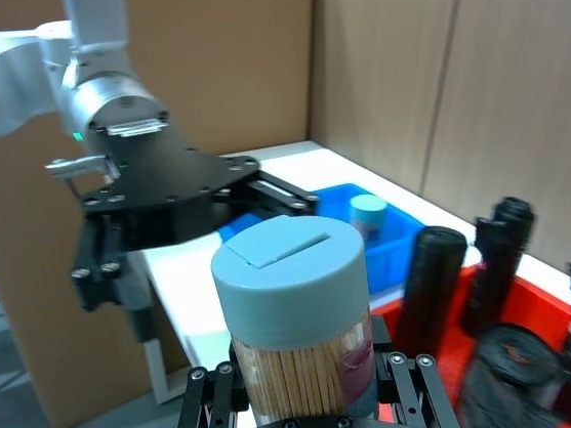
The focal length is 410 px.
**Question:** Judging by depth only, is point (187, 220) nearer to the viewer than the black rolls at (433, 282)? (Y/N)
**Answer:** Y

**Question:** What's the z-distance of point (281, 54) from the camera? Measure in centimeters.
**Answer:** 88.3 cm

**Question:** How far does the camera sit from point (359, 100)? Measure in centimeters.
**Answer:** 83.4 cm

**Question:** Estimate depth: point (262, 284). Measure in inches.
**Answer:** 4.1 in

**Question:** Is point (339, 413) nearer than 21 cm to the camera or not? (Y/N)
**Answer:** Y

